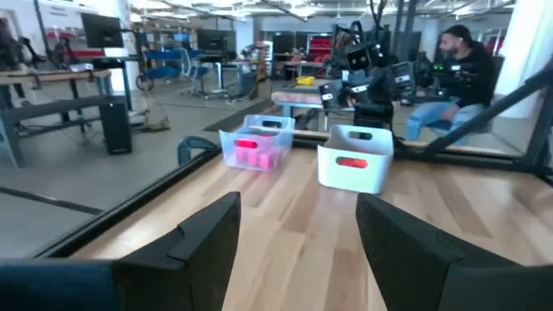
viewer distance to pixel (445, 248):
6 cm
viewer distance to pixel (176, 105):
509 cm
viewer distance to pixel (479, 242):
39 cm
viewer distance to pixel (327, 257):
35 cm
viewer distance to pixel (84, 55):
346 cm
